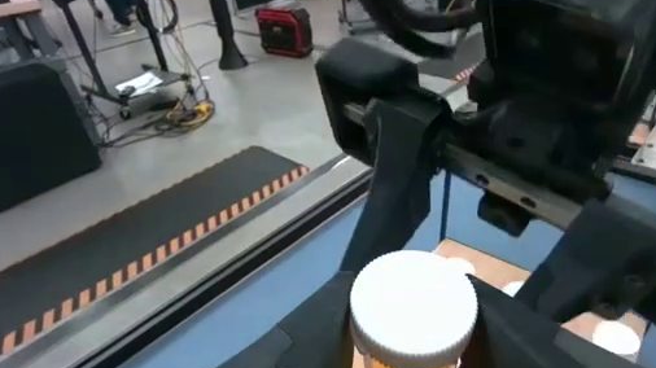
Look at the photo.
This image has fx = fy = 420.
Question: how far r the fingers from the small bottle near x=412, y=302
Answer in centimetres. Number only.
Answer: 2.3

